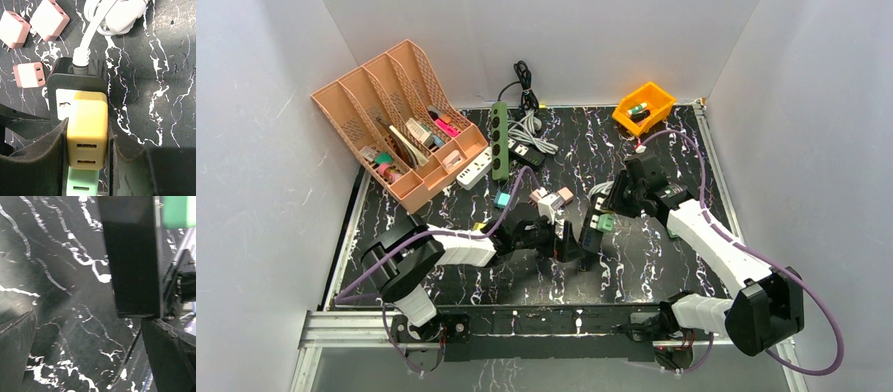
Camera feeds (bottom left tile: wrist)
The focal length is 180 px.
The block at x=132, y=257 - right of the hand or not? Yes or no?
yes
